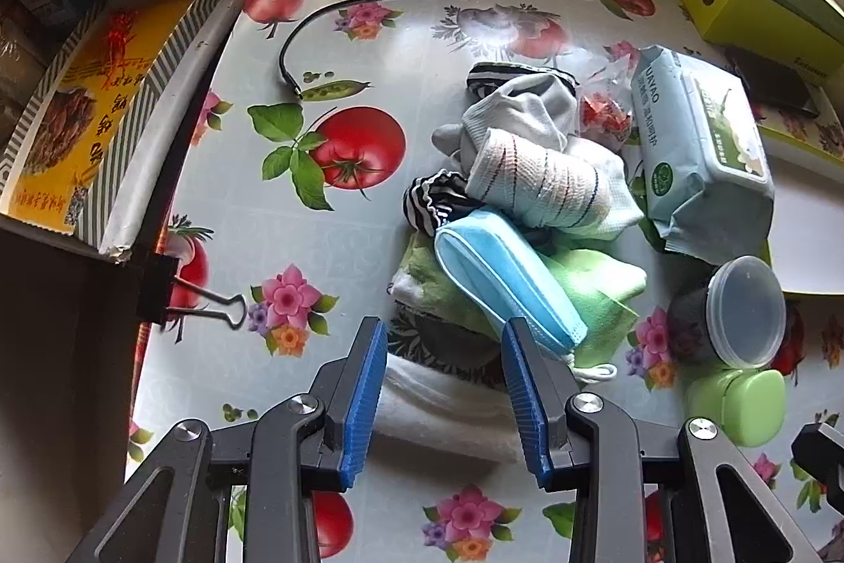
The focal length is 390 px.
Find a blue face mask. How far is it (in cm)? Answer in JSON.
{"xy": [507, 280], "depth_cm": 17.5}
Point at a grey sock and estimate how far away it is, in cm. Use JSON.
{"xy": [507, 114], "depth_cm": 22.2}
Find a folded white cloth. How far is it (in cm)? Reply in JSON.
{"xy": [444, 408], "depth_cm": 19.4}
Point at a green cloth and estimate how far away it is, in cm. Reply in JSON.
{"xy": [597, 293], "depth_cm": 19.0}
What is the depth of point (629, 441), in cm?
6.3
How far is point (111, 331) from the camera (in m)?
0.22
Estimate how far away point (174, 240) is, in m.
0.24
